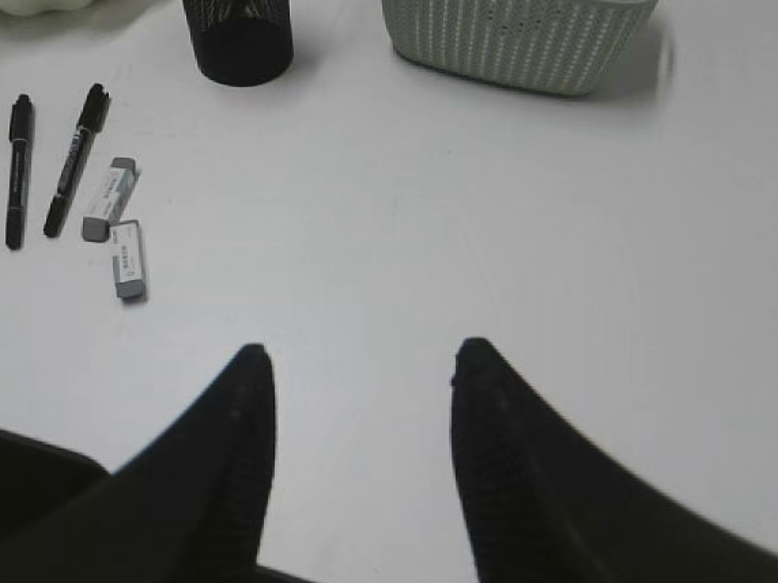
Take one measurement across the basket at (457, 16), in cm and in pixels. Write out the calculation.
True size ≈ 17.8 cm
Edge pixels: (386, 25), (641, 25)
Size in pixels = 641 - 386 = 255 px
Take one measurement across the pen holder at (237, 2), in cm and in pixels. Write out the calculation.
True size ≈ 7.1 cm
Edge pixels: (188, 23), (289, 14)
Size in pixels = √((289 - 188)² + (23 - 14)²) = 101 px
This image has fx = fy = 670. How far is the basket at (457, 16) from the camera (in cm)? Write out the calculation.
Depth = focal length × true size / size in pixels = 670 × 17.8 / 255 = 46.8 cm
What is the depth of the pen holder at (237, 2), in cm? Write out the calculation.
Depth = focal length × true size / size in pixels = 670 × 7.1 / 101 = 47.1 cm
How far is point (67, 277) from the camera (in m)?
0.398
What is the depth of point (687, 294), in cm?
39.7
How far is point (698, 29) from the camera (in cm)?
55.4
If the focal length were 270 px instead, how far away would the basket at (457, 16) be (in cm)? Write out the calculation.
Depth = focal length × true size / size in pixels = 270 × 17.8 / 255 = 18.8 cm
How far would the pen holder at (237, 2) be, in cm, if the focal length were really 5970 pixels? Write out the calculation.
Depth = focal length × true size / size in pixels = 5970 × 7.1 / 101 = 419.7 cm
